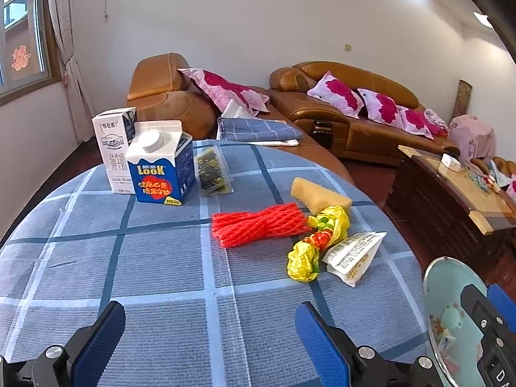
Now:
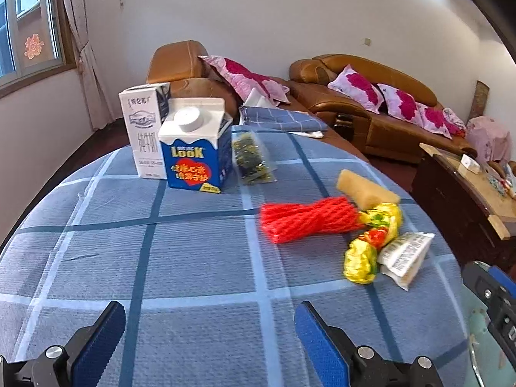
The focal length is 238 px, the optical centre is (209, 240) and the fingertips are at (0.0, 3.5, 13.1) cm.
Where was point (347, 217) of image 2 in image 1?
[292, 222]
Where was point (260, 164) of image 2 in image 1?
[218, 177]
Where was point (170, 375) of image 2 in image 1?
[130, 359]
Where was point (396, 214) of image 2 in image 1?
[340, 216]
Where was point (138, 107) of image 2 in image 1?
[109, 130]
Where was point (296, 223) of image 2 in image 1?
[240, 229]
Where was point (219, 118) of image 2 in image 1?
[177, 138]
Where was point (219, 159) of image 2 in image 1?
[178, 176]
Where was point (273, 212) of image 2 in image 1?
[222, 220]
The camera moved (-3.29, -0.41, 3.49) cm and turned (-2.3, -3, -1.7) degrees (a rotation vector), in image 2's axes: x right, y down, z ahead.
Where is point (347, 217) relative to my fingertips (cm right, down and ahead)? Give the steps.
Match in image 1: (292, 222)
Lens distortion: too large to triangulate
Depth by eye ≈ 21.0 cm
Right of the camera ≈ 13.9 cm
Down from the camera ≈ -2.4 cm
Offset = (right, down, depth) − fingertips = (13.9, -2.4, 21.0) − (0.0, 3.5, 13.1) = (13.9, -5.9, 7.9) cm
Between the fingers? no
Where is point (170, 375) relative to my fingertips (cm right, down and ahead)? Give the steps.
Match in image 1: (130, 359)
Lens distortion: significant, but it mostly cancels in the depth
With the camera's turn undone = (130, 359) rotated by (2.3, 3, 1.7) degrees = (142, 343)
Shift in y = 343 − 375 = -32 px
Pixels from centre = 343 − 240 = 103 px
Depth = (focal length × move down − pixels from centre × move ahead) / shift = (238 × (-0.41) − 103 × 3.49) / (-32) = (-97.58 − 359.47) / (-32) = -457.05 / (-32) = 14.3 cm
Right of the camera ≈ -2.7 cm
Down from the camera ≈ 9.3 cm
Offset = (right, down, depth) − fingertips = (-2.7, 9.3, 14.3) − (0.0, 3.5, 13.1) = (-2.7, 5.8, 1.2) cm
Between the fingers? no
